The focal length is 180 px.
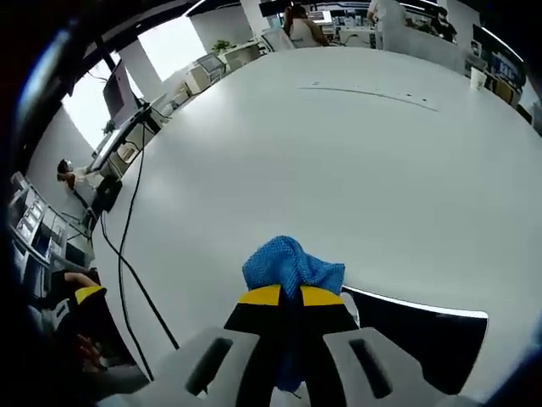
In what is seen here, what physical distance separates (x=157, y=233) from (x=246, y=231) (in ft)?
0.48

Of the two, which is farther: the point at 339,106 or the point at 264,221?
the point at 339,106

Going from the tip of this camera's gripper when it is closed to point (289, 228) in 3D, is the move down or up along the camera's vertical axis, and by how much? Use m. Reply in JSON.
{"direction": "up", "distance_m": 0.035}

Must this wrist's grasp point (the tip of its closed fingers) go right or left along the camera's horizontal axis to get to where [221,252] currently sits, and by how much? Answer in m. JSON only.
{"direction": "left", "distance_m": 0.072}

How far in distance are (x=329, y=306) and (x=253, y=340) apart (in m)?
0.04

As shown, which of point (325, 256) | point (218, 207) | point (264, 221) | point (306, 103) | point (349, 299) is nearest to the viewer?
point (349, 299)

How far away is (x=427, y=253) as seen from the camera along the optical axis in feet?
0.37

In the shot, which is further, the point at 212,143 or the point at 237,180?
the point at 212,143

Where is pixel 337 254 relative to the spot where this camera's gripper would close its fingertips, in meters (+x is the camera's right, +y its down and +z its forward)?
(0.034, -0.015, 0.011)

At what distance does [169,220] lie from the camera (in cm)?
21.3

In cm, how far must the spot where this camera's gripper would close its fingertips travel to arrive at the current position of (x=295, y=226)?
5.0

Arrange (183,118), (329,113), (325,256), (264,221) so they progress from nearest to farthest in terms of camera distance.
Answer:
(325,256)
(264,221)
(329,113)
(183,118)

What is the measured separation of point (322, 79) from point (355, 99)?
14.3cm

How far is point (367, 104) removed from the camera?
0.24 metres

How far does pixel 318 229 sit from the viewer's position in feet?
0.51

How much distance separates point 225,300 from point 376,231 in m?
0.15

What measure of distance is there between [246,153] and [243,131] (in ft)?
0.22

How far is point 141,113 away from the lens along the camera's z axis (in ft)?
1.61

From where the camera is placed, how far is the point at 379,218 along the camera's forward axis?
0.14 meters

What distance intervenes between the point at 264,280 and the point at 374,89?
0.39m

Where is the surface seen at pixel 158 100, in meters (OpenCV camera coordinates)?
(-1.414, -1.213, 1.404)

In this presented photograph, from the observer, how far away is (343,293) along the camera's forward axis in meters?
0.12

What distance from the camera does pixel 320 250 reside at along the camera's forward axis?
144 millimetres

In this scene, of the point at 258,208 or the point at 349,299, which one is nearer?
the point at 349,299

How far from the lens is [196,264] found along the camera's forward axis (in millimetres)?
167

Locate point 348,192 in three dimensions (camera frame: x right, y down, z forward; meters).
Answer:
(0.065, -0.014, 0.167)

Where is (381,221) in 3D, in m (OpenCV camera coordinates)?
(0.089, 0.014, 0.143)
